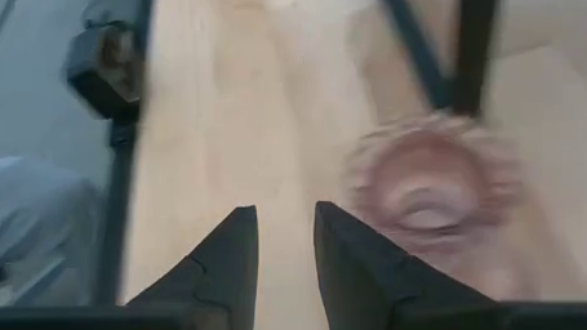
pixel (352, 16) camera distance	27.7 centimeters.
depth of pixel (168, 139)	26.5 centimeters.
distance camera to pixel (396, 21)	26.2 centimeters.
measured depth of pixel (541, 145)	19.6 centimeters.
pixel (182, 142) camera distance	26.1 centimeters.
lens-to-pixel (124, 67) distance	28.0 centimeters.
pixel (265, 130) distance from viewpoint	24.6 centimeters.
3D distance between pixel (396, 21) and pixel (541, 145)	11.3 centimeters.
